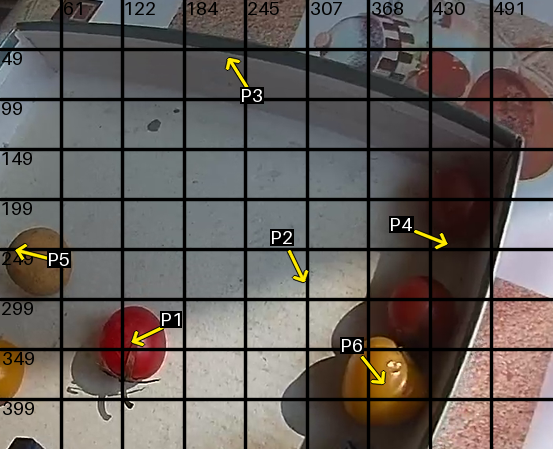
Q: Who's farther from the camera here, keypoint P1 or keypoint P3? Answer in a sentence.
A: Measured from the camera, the farther of keypoint P1 and keypoint P3 is keypoint P3.
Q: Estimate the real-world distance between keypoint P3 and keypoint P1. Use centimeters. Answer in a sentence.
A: The vector from keypoint P3 to keypoint P1 has a length of 10.3 centimeters.
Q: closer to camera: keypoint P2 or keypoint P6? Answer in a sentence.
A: Of keypoint P2 and keypoint P6, the one in front from the camera's view is keypoint P6.
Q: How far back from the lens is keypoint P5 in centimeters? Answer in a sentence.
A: Keypoint P5 appears at a camera distance of 15.3 centimeters.
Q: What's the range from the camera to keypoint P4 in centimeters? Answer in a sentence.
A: The estimated depth of keypoint P4 from the camera is 15.9 centimeters.
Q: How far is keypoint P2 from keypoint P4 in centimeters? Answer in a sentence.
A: The distance of keypoint P2 from keypoint P4 is about 5.0 centimeters.
